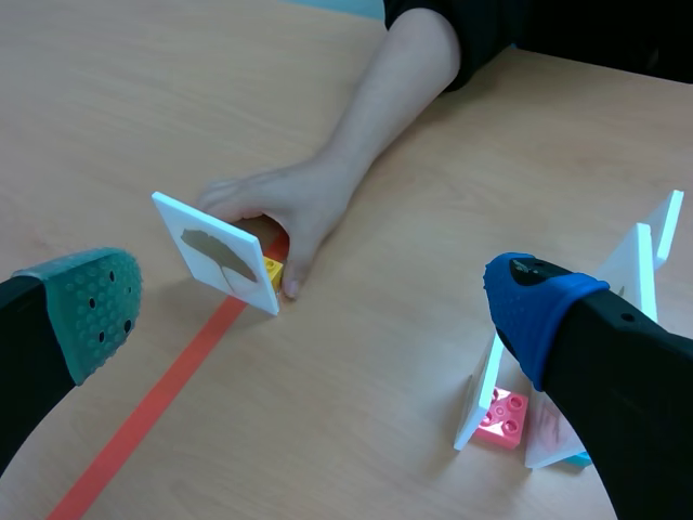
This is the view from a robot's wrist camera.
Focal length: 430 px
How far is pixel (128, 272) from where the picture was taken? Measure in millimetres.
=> 104 millimetres
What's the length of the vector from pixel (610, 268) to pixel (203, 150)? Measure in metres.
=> 0.423 metres
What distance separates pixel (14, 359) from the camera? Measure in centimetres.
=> 7.6 centimetres
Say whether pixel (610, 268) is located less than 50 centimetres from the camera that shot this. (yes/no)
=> yes
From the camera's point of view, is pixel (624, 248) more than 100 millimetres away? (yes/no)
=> yes
